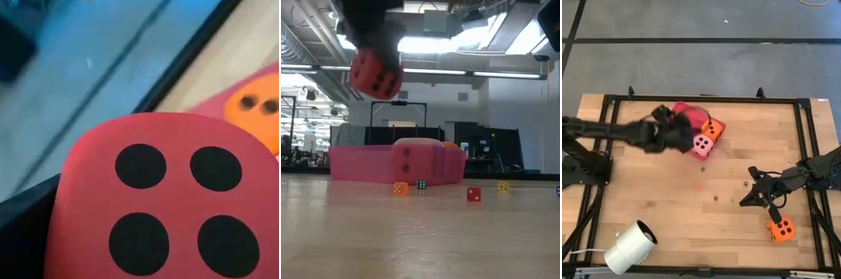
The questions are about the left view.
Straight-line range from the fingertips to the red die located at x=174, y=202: 2.6 centimeters.
